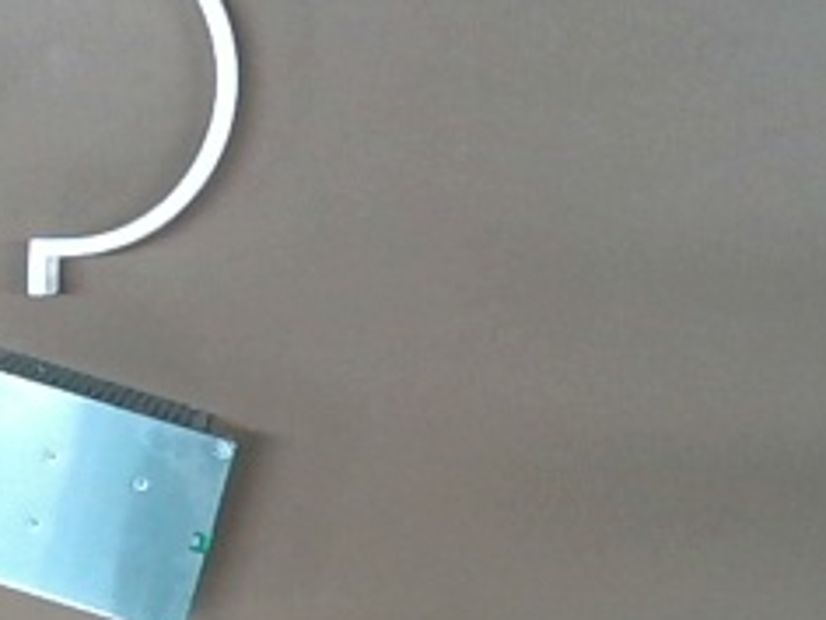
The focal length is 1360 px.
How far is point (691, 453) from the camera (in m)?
0.617
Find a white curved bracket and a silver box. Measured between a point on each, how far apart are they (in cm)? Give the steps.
White curved bracket: pixel (43, 264), depth ≈ 61.8 cm
Silver box: pixel (75, 485), depth ≈ 61.5 cm
Offset across the image ≈ 10.1 cm
Depth offset = 61.8 − 61.5 = 0.3 cm
Distance = √(offset across the image² + depth offset²) = √(10.1² + 0.3²) = 10.1 cm
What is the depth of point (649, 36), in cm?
59.1
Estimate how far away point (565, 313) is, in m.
0.613
